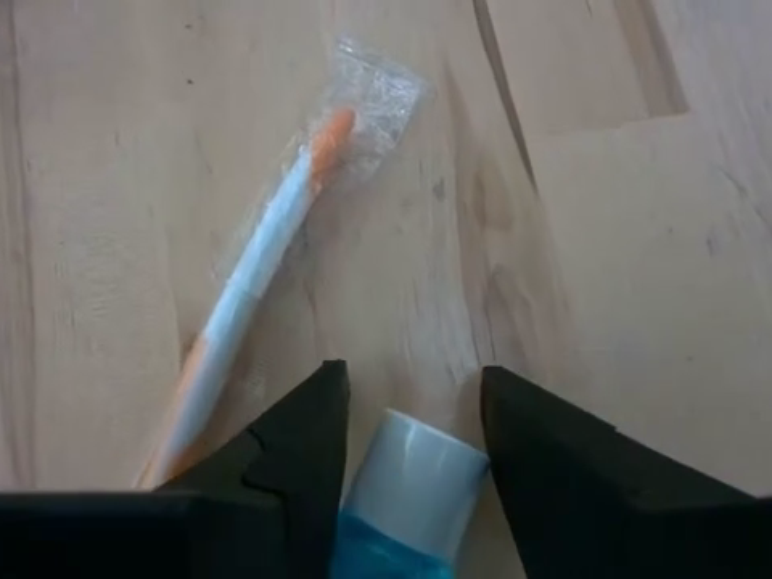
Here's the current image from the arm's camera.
Centering the tool tip on the orange-tipped toothbrush calls for a sideways translation of 1.6 inches left.
For the TCP to aim directly at the white cap, the required in-plane correction is 0.0 inches left and 0.6 inches down.
Looking through the camera, the white cap is about 4.0 inches away.
In the wrist view, the vertical jog that puts the tool tip in line with the orange-tipped toothbrush is 0.3 inches up.
The z-distance from the camera to the orange-tipped toothbrush is 4.2 inches.
